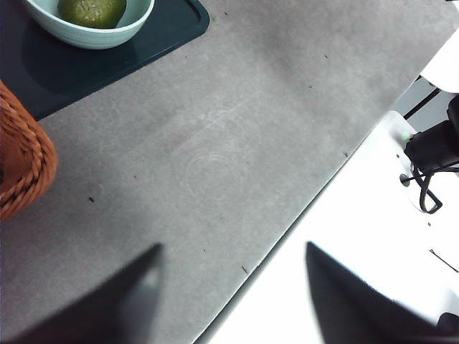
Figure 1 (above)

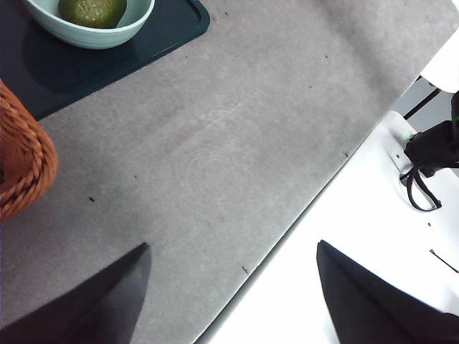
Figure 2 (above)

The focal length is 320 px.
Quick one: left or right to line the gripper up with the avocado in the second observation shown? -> left
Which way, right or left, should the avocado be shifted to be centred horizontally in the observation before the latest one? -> right
